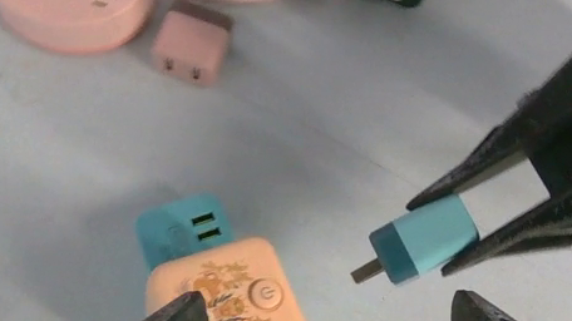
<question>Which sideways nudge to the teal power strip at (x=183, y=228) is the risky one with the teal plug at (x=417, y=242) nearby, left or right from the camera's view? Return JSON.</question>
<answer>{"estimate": "right"}</answer>
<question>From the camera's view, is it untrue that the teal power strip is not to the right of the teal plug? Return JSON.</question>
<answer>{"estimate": "no"}</answer>
